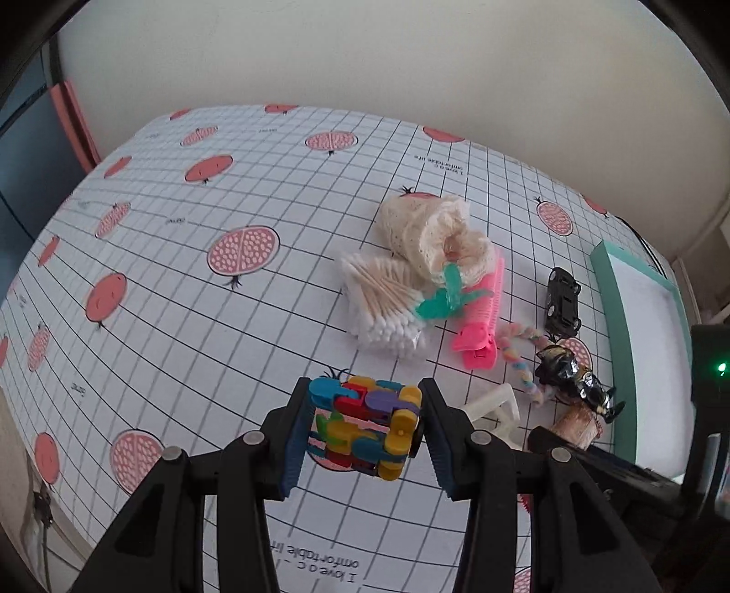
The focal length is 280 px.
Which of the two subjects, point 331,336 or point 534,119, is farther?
point 534,119

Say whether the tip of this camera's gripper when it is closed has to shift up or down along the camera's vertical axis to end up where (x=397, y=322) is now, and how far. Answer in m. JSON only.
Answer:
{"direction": "up", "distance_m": 0.029}

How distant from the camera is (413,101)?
397 mm

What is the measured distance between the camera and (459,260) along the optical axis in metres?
0.205

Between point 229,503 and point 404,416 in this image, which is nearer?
point 229,503

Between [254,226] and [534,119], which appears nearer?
[254,226]

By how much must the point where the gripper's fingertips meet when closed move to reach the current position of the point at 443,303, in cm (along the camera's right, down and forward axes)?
(5.3, -4.2, 5.1)

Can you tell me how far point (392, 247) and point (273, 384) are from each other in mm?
142

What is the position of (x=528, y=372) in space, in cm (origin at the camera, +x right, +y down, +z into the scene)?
(12.5, 4.4, 18.4)

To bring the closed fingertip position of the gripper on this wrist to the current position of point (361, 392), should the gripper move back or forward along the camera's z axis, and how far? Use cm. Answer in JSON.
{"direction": "back", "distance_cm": 3.4}

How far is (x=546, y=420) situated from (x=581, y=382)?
43 millimetres

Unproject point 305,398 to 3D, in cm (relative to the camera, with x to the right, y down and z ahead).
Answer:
(-2.1, 3.0, 9.7)

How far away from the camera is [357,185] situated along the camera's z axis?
28.7 centimetres

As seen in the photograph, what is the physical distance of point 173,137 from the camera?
358 millimetres

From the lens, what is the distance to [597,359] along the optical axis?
208 mm

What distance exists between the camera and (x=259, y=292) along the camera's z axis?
0.219m

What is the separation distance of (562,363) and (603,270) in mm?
178

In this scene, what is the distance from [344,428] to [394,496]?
0.340 feet

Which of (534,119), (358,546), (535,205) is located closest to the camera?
(358,546)

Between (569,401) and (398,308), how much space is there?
0.169 metres

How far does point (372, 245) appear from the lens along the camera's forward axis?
24.7cm

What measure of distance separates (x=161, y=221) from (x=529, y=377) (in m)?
0.403

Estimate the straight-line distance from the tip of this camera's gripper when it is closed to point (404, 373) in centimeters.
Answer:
7.2

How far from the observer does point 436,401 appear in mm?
96

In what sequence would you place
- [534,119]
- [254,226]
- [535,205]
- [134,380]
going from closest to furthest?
1. [134,380]
2. [254,226]
3. [535,205]
4. [534,119]

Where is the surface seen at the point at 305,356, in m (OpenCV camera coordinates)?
(-0.042, 0.031, 0.197)

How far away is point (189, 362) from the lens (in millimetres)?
188
